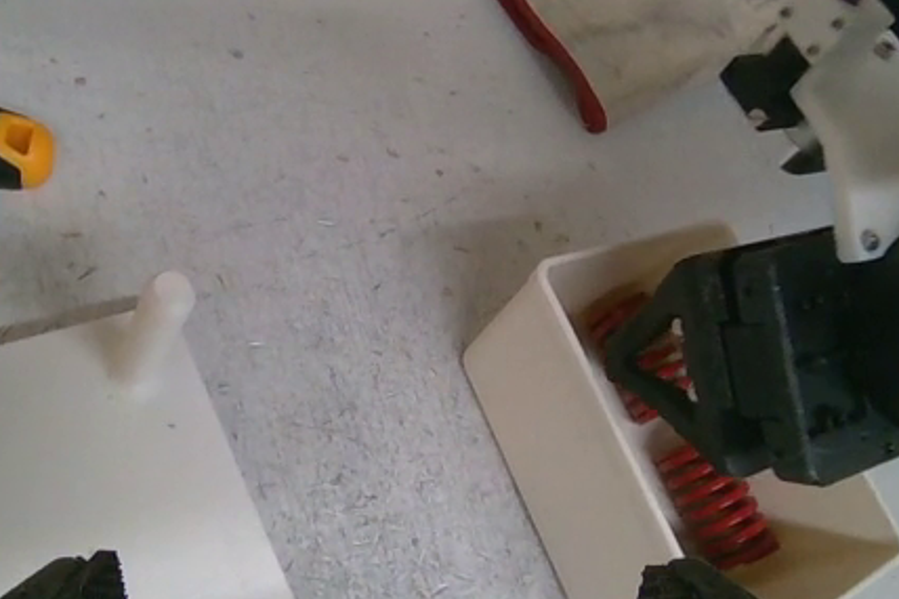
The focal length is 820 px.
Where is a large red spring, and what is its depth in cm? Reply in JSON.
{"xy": [715, 503], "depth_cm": 33.1}
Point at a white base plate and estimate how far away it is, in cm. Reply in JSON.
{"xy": [43, 465], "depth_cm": 24.1}
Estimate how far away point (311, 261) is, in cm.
33.1
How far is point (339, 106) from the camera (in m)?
0.37
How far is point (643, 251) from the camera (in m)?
0.32
